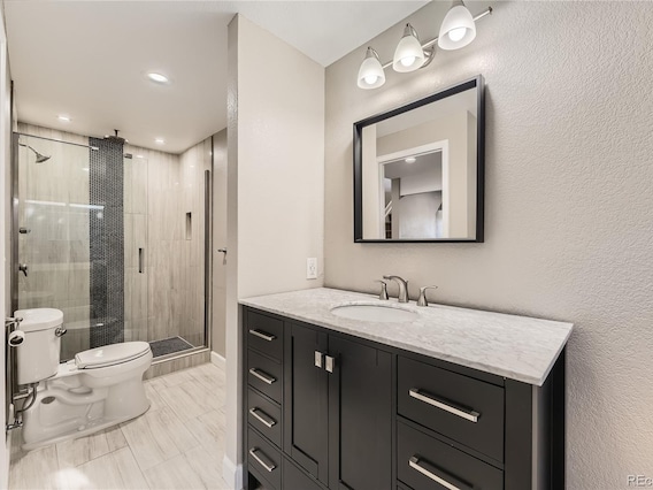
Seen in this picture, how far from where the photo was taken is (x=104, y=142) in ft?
9.46

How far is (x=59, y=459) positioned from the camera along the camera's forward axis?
176cm

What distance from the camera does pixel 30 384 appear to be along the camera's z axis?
191cm

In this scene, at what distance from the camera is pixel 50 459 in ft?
5.77

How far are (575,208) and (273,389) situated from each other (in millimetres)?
1404

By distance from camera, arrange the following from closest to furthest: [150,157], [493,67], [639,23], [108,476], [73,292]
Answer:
1. [639,23]
2. [493,67]
3. [108,476]
4. [73,292]
5. [150,157]

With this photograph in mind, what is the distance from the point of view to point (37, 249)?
264cm

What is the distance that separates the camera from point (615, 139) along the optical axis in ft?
3.26

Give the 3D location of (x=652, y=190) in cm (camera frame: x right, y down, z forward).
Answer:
(103, -17, 93)

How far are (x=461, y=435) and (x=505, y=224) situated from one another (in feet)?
2.77

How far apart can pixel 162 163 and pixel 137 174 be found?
0.73 m

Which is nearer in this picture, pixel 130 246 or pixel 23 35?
pixel 23 35

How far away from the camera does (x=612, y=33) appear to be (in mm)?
1005

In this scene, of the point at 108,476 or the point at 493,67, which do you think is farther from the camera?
the point at 108,476

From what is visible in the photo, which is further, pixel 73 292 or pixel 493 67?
pixel 73 292

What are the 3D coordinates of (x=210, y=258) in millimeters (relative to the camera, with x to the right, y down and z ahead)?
(-1250, 143, 3300)

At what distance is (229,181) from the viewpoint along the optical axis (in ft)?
5.33

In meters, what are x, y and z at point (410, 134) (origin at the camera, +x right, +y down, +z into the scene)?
(0.44, -0.57, 1.55)

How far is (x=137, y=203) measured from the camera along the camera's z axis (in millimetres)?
3099

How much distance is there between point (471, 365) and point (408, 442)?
33cm

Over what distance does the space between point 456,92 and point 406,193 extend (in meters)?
0.51

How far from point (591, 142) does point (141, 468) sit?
2.59 meters

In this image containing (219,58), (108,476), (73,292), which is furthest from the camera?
(73,292)
